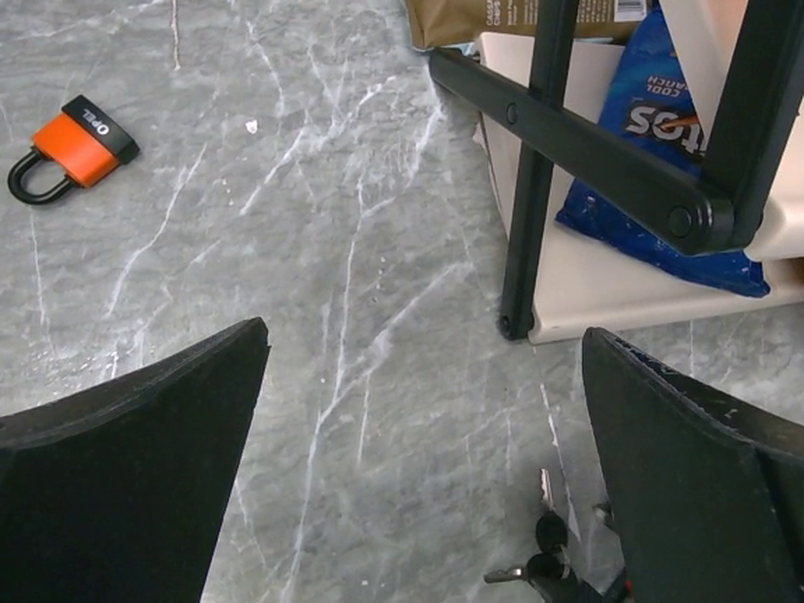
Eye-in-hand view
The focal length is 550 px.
Prompt: What would you say the width of the orange-and-black padlock is? In cm, please.
Response: Roughly 4.4 centimetres.

Prompt: Which object, the orange-and-black padlock or the blue snack bag, has more distance to the camera?
Response: The blue snack bag.

Prompt: Estimate the physical length of the orange-and-black padlock from the picture. In cm, please.
Response: Roughly 7.2 centimetres.

